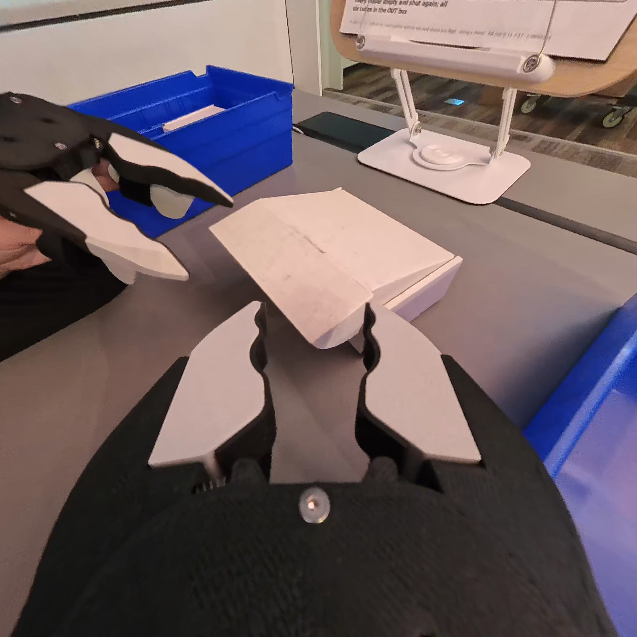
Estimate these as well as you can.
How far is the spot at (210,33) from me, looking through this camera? 2295 mm
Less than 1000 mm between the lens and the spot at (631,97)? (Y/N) N
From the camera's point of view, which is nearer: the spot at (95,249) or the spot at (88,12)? the spot at (95,249)
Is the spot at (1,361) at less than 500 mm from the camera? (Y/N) Y
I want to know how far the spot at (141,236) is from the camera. 170 mm
